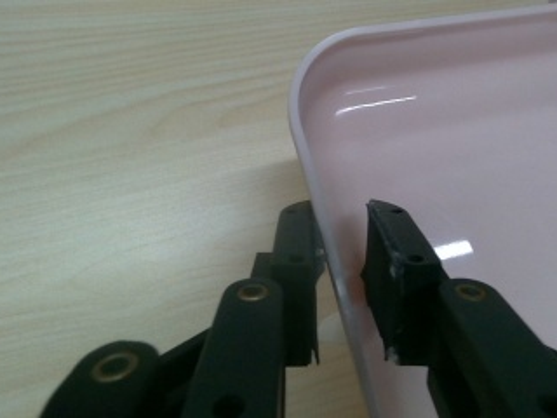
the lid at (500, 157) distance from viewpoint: 15.7 cm
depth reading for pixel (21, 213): 18.2 cm
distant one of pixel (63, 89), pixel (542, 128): pixel (63, 89)
